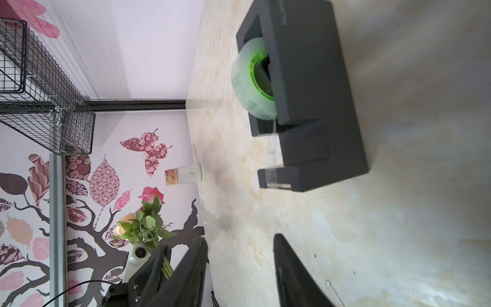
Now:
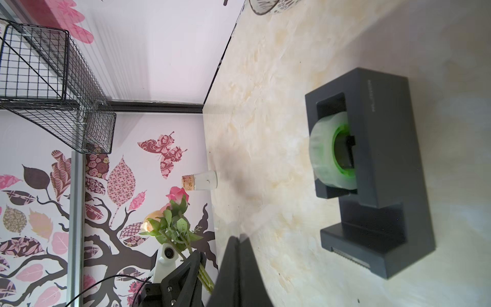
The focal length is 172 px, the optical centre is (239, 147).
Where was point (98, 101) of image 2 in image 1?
[75, 101]
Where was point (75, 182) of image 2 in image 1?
[54, 185]
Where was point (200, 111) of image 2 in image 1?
[183, 106]
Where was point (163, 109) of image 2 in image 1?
[144, 106]
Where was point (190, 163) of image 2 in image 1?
[176, 159]
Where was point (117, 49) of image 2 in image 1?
[86, 43]
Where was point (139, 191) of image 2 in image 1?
[124, 190]
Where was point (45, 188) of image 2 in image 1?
[23, 193]
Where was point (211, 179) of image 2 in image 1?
[195, 172]
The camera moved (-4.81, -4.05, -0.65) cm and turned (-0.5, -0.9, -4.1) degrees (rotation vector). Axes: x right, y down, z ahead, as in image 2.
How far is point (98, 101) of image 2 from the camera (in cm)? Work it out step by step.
Same point in image 1: (75, 101)
Lens distortion: small
Without the rotation = (75, 101) rotated by (0.5, 0.9, 4.1) degrees = (83, 89)
Disparity in x = 83 - 98 = -15 px
Pixels from centre = 83 - 239 = -156 px
Depth = (focal length · move right - pixels from centre · move ahead) / disparity = (172 · (-4.81) - (-156) · (-0.65)) / (-15) = (-827.32 - 101.4) / (-15) = -928.72 / (-15) = 61.9 cm
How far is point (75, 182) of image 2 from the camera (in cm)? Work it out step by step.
Same point in image 1: (54, 185)
Lens distortion: small
Without the rotation = (54, 185) rotated by (0.5, 0.9, 4.1) degrees = (58, 170)
Disparity in x = 58 - 75 = -17 px
Pixels from centre = 58 - 239 = -181 px
Depth = (focal length · move right - pixels from centre · move ahead) / disparity = (172 · (-4.81) - (-181) · (-0.65)) / (-17) = (-827.32 - 117.65) / (-17) = -944.97 / (-17) = 55.6 cm
